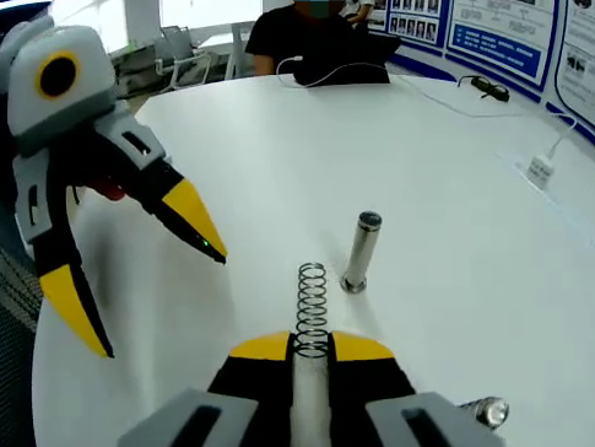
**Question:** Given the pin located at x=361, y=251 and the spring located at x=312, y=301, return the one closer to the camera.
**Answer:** pin

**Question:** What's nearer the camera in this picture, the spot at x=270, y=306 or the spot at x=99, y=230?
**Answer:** spot at x=270, y=306

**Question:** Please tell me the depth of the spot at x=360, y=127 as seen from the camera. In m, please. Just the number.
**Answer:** 0.328

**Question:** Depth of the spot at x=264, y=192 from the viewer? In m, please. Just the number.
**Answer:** 0.226

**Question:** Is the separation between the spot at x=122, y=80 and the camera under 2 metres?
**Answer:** Nope.

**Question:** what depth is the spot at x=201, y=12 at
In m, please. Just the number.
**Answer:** 2.909

